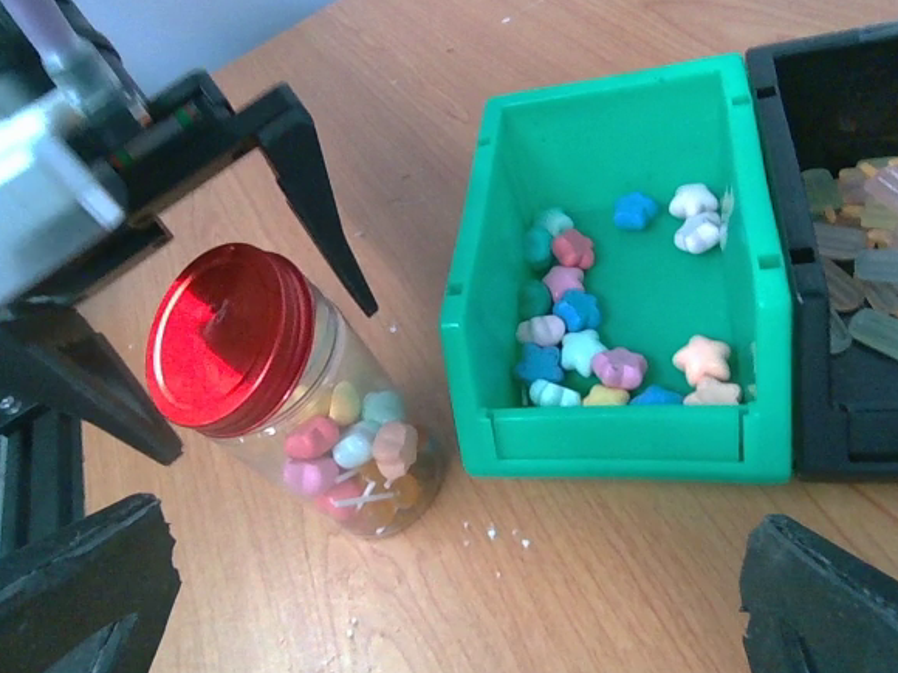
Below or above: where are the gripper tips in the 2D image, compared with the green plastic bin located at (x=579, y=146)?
below
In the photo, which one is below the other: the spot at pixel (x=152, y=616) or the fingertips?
the spot at pixel (x=152, y=616)
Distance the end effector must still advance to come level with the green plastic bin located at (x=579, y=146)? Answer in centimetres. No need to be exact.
25 cm
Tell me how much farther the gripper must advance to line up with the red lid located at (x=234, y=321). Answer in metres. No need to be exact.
0.10 m
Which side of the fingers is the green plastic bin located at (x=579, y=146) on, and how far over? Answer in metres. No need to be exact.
right by 0.06 m
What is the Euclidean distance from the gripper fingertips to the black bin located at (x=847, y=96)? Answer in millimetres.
280 mm
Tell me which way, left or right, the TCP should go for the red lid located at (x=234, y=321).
left
